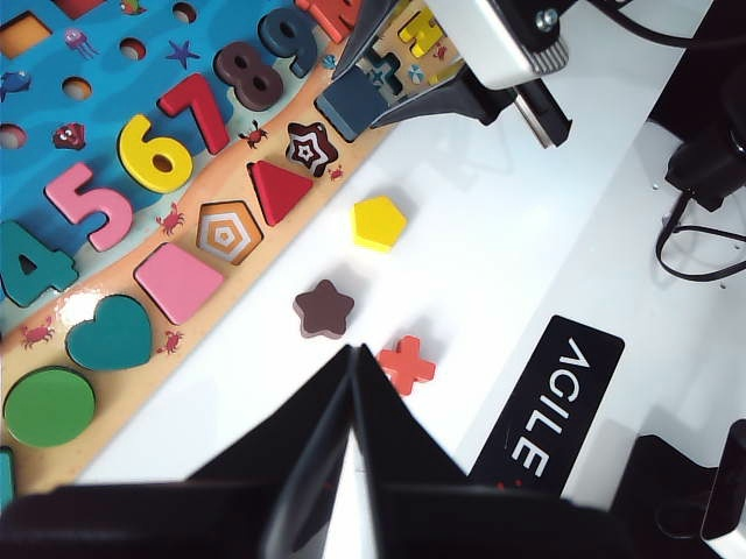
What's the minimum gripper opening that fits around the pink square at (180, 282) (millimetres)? Roughly 35 millimetres
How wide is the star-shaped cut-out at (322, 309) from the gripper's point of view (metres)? Roughly 0.032 metres
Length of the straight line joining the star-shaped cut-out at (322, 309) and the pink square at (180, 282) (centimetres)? Roughly 7.5 centimetres
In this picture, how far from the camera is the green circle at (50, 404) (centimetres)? Roughly 23.3 centimetres
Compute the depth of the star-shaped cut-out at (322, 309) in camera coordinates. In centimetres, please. Roughly 29.2 centimetres
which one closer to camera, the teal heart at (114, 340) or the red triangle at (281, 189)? The teal heart
